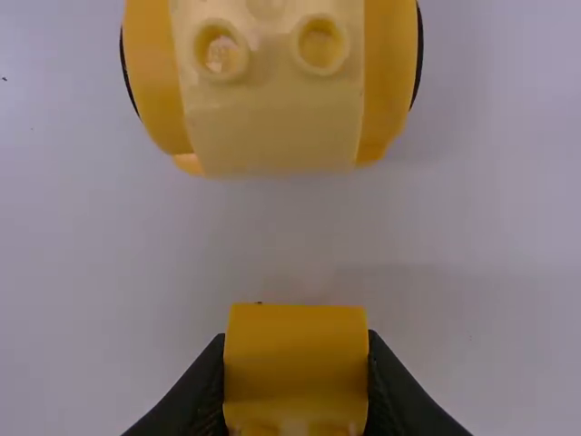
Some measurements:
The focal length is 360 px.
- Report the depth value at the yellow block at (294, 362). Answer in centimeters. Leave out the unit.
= 8.0
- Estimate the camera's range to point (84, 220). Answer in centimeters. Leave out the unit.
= 10.7
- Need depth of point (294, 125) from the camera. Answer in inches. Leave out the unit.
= 2.6
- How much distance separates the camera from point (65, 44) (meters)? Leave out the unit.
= 0.092
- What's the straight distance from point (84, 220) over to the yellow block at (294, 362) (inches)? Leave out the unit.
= 3.0
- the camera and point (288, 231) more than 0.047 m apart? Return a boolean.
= true
